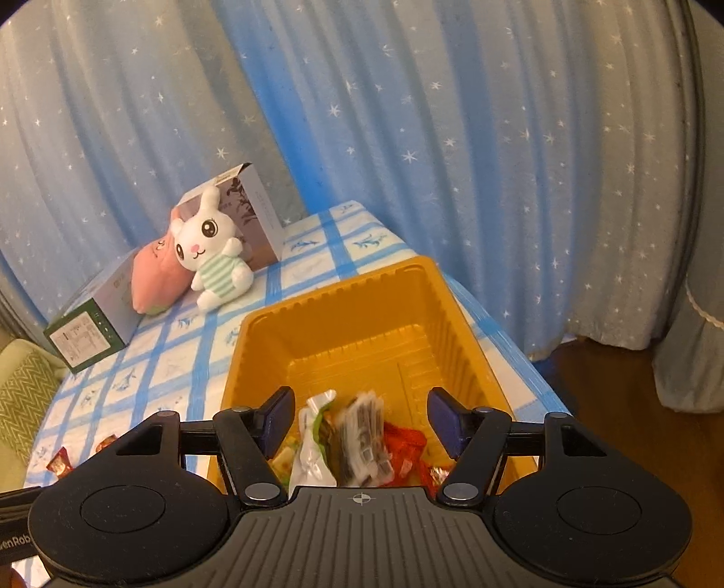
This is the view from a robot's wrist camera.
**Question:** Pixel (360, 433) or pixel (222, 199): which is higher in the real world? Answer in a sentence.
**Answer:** Pixel (222, 199) is higher.

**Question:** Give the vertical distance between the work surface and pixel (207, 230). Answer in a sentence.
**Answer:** Its height is 12.7 cm.

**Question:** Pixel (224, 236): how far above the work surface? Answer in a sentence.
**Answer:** Its height is 10.5 cm.

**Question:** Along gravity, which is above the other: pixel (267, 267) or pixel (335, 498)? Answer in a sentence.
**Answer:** Pixel (335, 498) is higher.

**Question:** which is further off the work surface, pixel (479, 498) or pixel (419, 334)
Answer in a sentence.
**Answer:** It's pixel (479, 498).

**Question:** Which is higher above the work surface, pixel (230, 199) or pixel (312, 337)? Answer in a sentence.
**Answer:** It's pixel (230, 199).

